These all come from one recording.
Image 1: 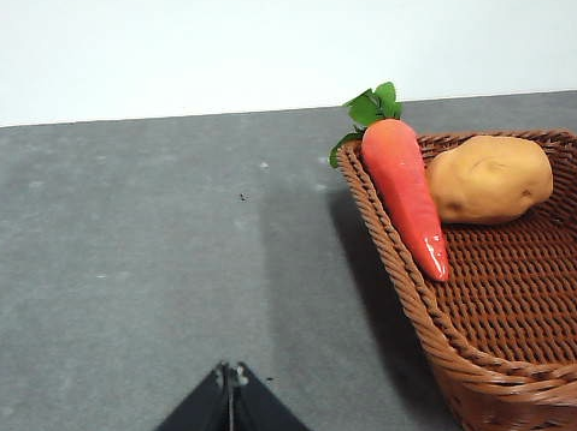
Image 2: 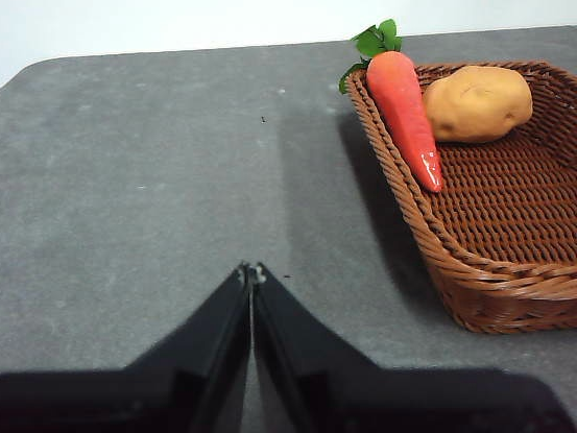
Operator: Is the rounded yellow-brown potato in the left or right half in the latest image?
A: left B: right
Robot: B
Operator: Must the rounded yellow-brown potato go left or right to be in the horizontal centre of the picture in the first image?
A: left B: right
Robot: A
